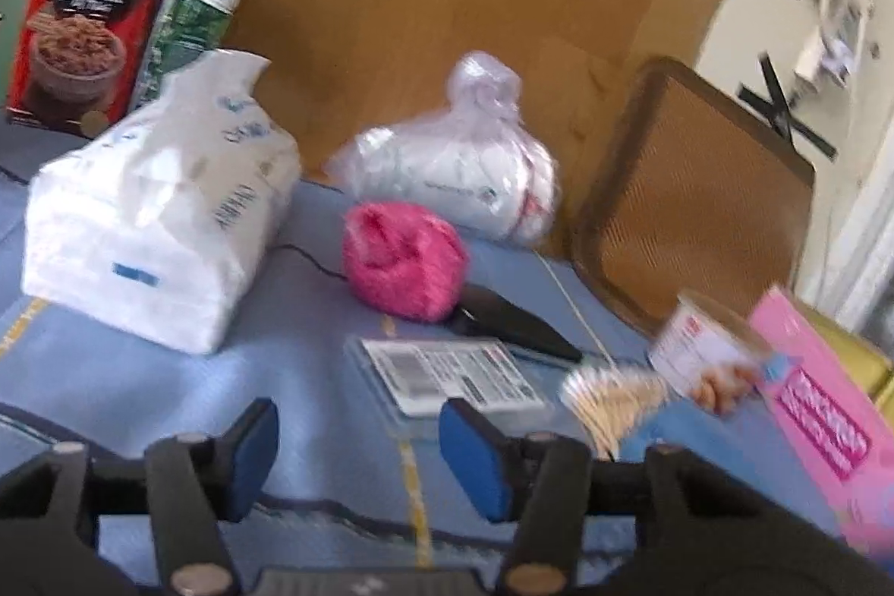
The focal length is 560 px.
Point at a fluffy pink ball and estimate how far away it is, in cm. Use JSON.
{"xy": [404, 259], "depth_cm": 26.9}
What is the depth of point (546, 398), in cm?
25.2
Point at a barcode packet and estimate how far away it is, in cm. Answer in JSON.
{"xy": [449, 369], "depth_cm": 24.2}
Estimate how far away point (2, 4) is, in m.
0.30
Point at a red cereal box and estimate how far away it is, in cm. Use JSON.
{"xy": [93, 1], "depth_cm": 30.6}
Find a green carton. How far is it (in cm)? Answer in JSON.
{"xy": [184, 43], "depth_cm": 33.9}
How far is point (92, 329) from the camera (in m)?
0.19
